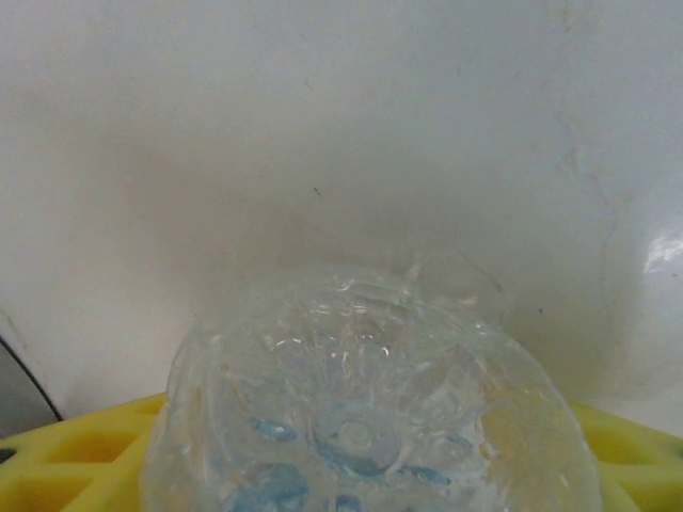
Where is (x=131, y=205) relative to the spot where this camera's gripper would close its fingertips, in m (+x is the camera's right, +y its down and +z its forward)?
(-0.050, -0.045, 0.003)

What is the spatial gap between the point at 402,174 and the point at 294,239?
0.027 m

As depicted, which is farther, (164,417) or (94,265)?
(94,265)

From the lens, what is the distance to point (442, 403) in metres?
0.067

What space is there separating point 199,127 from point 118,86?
0.019m

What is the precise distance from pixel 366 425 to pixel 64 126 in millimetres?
90

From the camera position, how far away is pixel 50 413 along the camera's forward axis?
0.158 m

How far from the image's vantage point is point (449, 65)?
0.209 feet

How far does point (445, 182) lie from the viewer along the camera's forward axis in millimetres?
73

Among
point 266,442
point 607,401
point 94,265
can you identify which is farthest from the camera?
point 94,265

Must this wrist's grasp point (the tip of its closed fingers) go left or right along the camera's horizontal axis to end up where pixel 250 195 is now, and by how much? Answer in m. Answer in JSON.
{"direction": "left", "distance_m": 0.020}

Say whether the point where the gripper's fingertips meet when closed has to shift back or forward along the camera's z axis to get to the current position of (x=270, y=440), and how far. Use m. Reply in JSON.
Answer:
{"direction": "back", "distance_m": 0.032}

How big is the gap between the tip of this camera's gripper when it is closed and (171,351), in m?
0.056

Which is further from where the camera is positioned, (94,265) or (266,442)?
(94,265)

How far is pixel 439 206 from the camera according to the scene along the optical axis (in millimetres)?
75

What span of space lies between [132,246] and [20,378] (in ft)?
0.297

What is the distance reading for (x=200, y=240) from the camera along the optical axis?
0.315 ft

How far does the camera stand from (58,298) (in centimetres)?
12.4

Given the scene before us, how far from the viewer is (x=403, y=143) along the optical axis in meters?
0.071

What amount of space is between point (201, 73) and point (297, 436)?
0.214 feet

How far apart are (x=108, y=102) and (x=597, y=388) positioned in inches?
4.54

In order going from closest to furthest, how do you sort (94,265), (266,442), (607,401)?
(266,442) → (607,401) → (94,265)

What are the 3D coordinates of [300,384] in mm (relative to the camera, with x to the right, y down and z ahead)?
(-6, 21, 68)

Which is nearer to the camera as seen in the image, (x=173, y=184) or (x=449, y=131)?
(x=449, y=131)

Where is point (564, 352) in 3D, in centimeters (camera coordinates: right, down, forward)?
(4.4, 1.9, 8.2)

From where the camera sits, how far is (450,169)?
71mm

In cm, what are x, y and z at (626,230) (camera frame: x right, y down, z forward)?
(4.7, -0.4, 6.7)
